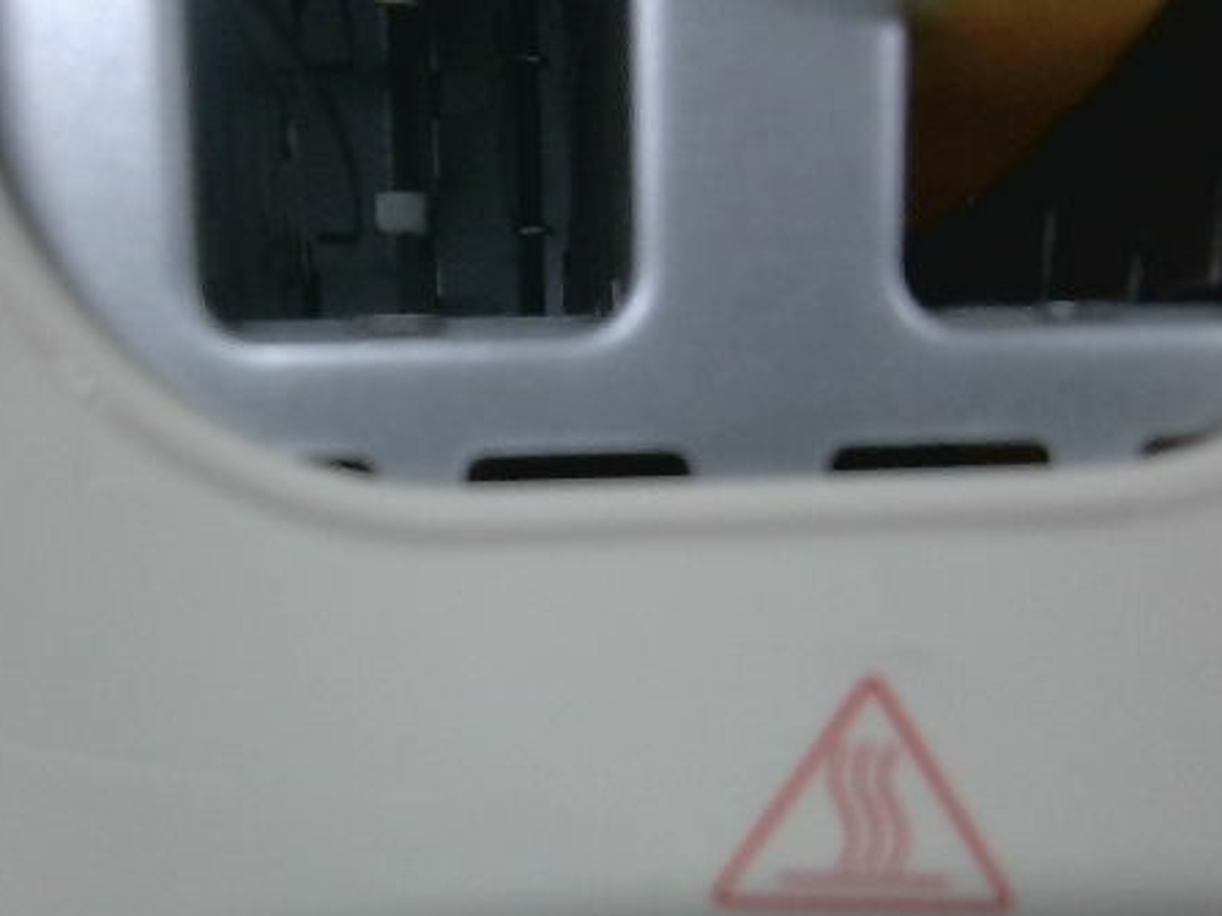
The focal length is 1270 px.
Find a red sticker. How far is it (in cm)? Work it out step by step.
Pixel: (862, 797)
Edge pixels: (862, 682), (862, 911)
Size in the image = 911 - 682 = 229 px
Real size ≈ 1.4 cm
Distance from the camera = focal length · real size / size in the image = 1270 · 1.4 / 229 = 7.8 cm
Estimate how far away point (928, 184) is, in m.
0.10
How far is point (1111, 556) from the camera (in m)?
0.07
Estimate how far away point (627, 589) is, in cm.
7.3
